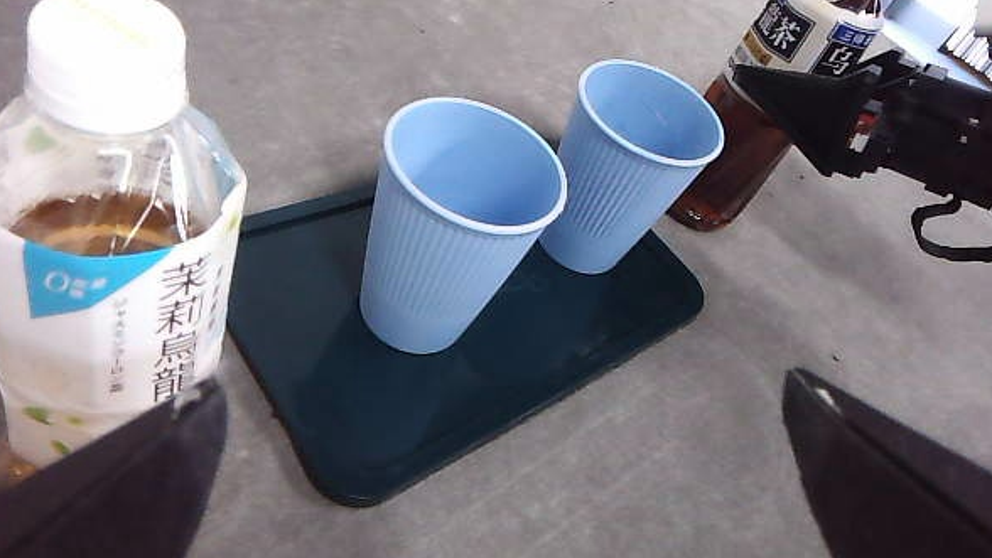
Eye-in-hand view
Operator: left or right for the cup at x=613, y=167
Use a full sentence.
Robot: For alignment with the cup at x=613, y=167, the direction of travel is right.
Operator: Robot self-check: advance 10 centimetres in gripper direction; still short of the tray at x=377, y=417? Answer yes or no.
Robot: yes
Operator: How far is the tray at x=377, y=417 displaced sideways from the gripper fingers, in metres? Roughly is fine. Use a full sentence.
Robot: The side-to-side move that centers the gripper on the tray at x=377, y=417 is 0.06 metres to the left.
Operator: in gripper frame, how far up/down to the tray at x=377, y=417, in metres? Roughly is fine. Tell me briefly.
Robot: Move 0.14 metres down.
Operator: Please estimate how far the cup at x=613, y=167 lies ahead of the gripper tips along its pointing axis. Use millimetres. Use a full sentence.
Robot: Along the tool axis, the cup at x=613, y=167 sits beyond the tool tip by 274 millimetres.
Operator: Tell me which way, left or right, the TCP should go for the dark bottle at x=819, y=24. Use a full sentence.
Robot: In this image, the dark bottle at x=819, y=24 sits on the gripper's right.
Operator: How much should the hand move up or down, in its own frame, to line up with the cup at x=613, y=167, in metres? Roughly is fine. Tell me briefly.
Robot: Go 0.05 metres down.
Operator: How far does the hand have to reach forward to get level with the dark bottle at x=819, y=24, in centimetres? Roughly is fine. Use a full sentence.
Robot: The along-axis distance from the fingertips to the dark bottle at x=819, y=24 works out to 32 centimetres.
